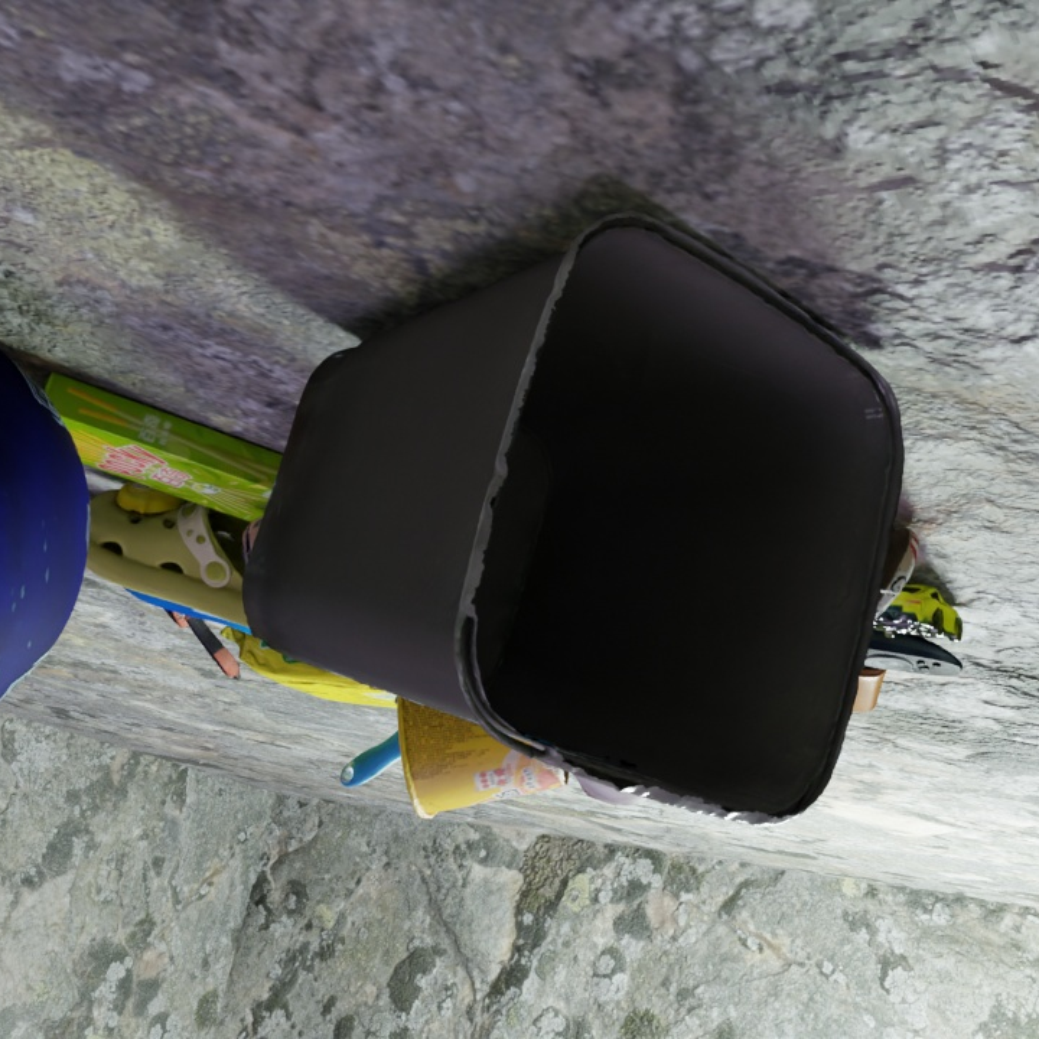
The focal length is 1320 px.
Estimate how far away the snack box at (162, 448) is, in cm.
81.3
